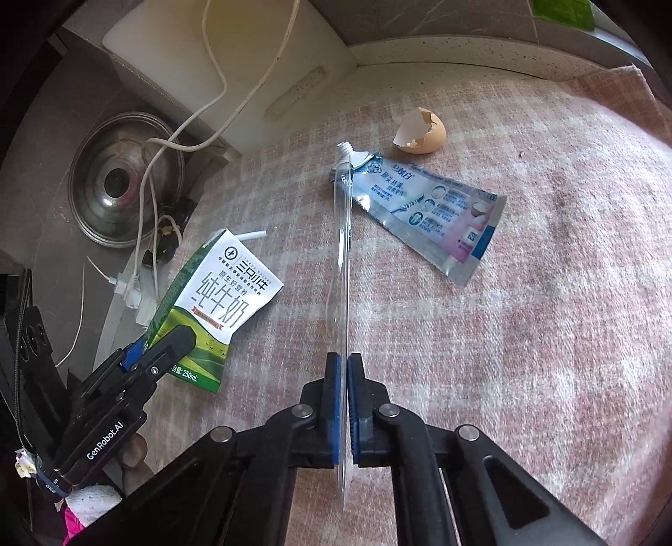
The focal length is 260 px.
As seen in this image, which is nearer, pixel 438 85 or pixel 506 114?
pixel 506 114

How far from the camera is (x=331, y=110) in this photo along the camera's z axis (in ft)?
0.94

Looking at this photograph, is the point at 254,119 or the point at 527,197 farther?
the point at 254,119

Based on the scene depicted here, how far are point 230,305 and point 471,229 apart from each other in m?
0.17

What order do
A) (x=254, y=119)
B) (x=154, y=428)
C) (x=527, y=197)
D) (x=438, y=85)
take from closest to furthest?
(x=527, y=197) → (x=438, y=85) → (x=154, y=428) → (x=254, y=119)

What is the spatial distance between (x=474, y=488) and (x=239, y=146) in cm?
42.2

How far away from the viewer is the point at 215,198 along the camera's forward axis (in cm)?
32.8

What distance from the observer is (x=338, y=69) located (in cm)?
32.5

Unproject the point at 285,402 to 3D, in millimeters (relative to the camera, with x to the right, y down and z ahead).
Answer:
(-37, 78, 167)

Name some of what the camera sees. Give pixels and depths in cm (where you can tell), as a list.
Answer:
- flattened toothpaste tube (423, 206): 16.4 cm
- clear plastic toothbrush package (343, 251)
- eggshell (421, 132): 16.2 cm
- carton (219, 303): 17.0 cm

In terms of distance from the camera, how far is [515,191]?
13.2cm

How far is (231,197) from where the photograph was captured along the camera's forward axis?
30.6 cm

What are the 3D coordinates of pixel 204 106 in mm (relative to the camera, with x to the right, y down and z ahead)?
(-184, -252, 249)

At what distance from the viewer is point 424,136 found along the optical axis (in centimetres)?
16.0

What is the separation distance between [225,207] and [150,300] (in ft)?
0.74

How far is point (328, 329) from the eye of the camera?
17.1 centimetres

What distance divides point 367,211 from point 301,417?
15.3 centimetres

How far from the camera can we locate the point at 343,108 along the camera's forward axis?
27.4cm
